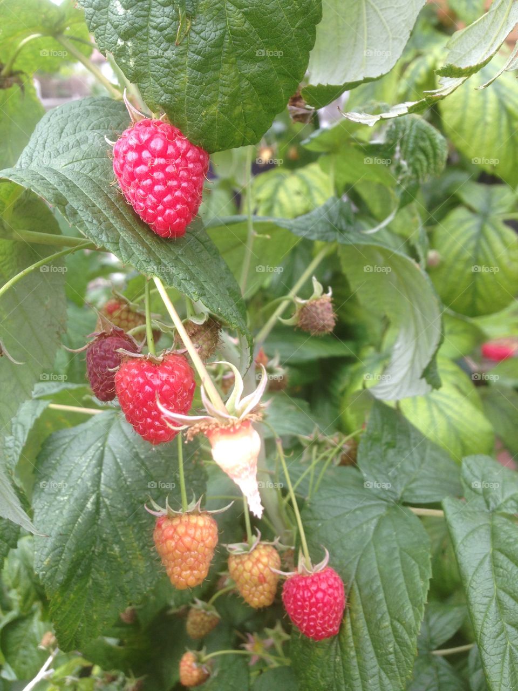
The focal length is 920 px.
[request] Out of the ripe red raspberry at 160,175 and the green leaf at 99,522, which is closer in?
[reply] The ripe red raspberry
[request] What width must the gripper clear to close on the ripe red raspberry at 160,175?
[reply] Approximately 1.9 centimeters
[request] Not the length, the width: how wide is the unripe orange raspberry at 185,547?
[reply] Approximately 1.4 centimeters
